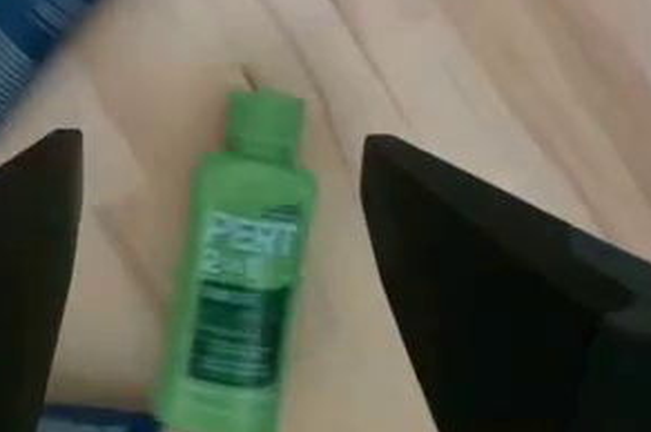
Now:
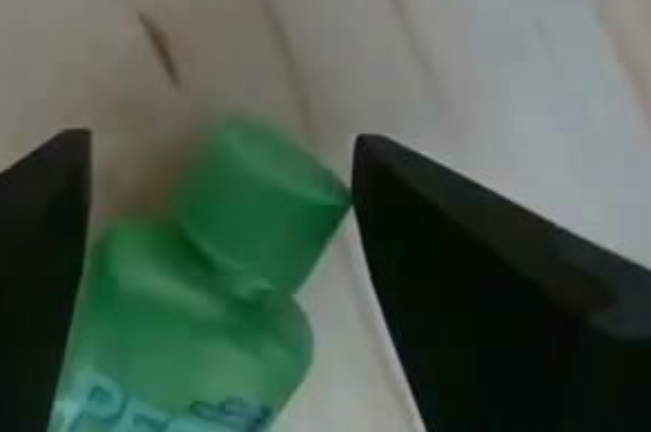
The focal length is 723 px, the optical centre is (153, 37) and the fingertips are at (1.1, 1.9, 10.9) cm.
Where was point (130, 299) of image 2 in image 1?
[221, 174]
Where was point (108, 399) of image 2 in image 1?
[223, 223]
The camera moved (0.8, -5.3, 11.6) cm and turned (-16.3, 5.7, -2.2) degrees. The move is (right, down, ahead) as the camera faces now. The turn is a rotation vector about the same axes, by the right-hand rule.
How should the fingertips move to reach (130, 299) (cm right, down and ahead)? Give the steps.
Same point in image 1: (221, 174)
Lens distortion: small
Without the rotation = (221, 174) rotated by (16.3, -5.7, 2.2) degrees = (147, -33)
Parallax in y = -33 - 299 = -332 px
Pixels from centre = -33 - 37 = -70 px
Depth = (focal length * move down - pixels from centre * move ahead) / parallax = (723 * (-5.3) - (-70) * 11.6) / (-332) = (-3831.9 - (-812)) / (-332) = -3019.9 / (-332) = 9.1 cm
Right of the camera = (x - centre x) * depth / focal length = (130 - 153) * 9.1 / 723 = -0.3 cm
Down from the camera = (y - centre y) * depth / focal length = (299 - 37) * 9.1 / 723 = 3.3 cm
Offset = (right, down, depth) - fingertips = (-0.3, 3.3, 9.1) - (1.1, 1.9, 10.9) = (-1.4, 1.4, -1.8) cm
Between the fingers? yes
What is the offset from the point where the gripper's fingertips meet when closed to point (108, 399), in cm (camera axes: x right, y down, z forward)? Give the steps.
Same point in image 1: (223, 223)
Lens distortion: small
Without the rotation = (223, 223) rotated by (16.3, -5.7, 2.2) degrees = (146, 14)
Parallax in y = 14 - 399 = -385 px
Pixels from centre = 14 - 37 = -23 px
Depth = (focal length * move down - pixels from centre * move ahead) / parallax = (723 * (-5.3) - (-23) * 11.6) / (-385) = (-3831.9 - (-266.8)) / (-385) = -3565.1 / (-385) = 9.3 cm
Right of the camera = (x - centre x) * depth / focal length = (108 - 153) * 9.3 / 723 = -0.6 cm
Down from the camera = (y - centre y) * depth / focal length = (399 - 37) * 9.3 / 723 = 4.7 cm
Offset = (right, down, depth) - fingertips = (-0.6, 4.7, 9.3) - (1.1, 1.9, 10.9) = (-1.7, 2.8, -1.6) cm
Between the fingers? no
